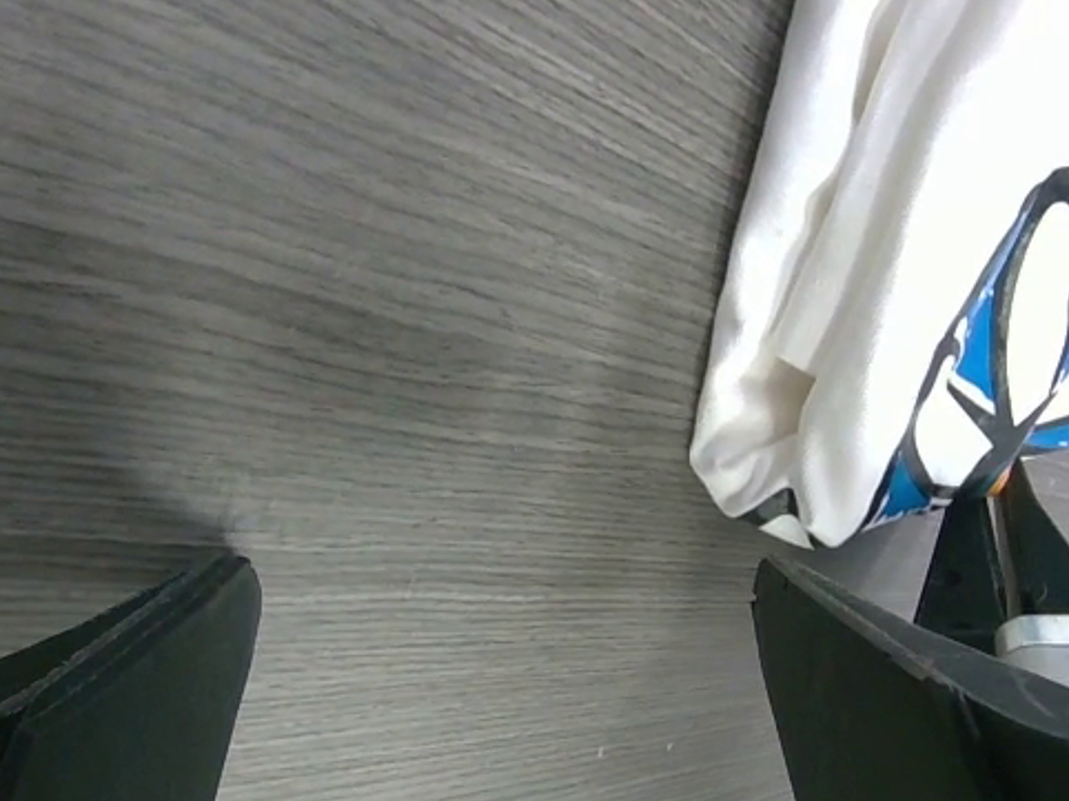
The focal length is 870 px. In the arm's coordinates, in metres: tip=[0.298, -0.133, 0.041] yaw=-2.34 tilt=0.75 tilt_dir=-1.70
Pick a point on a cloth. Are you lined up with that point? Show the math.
Cloth: at (979, 267)
Going straight down, the gripper lands at: (410, 505)
Gap right in the image ≈ 0.124 m
Gap up in the image ≈ 0.038 m
Image right, in the arm's axes = (cos(yaw), sin(yaw)) = (cos(-2.34), sin(-2.34)) = (-0.696, -0.718)
Image up, in the arm's axes = (-sin(yaw), cos(yaw)) = (0.718, -0.696)
Move = gap right * image right + gap up * image up = 0.124 * (-0.696, -0.718) + 0.038 * (0.718, -0.696) = (-0.059, -0.115) m
Target = tip + move = (0.298, -0.133) + (-0.059, -0.115) = (0.239, -0.248) m
Distance to move = sqrt((-0.059)^2 + (-0.115)^2) = 0.129 m
Lined up (within 0.02 m)? 0.129 >= 0.02, so no
